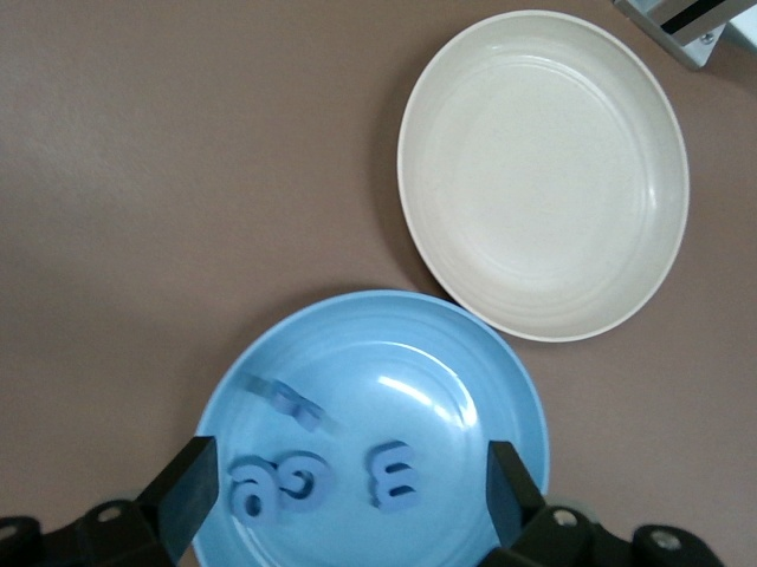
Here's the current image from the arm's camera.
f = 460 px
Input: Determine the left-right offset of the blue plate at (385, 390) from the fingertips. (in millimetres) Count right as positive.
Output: 12
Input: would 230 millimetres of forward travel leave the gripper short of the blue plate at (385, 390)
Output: no
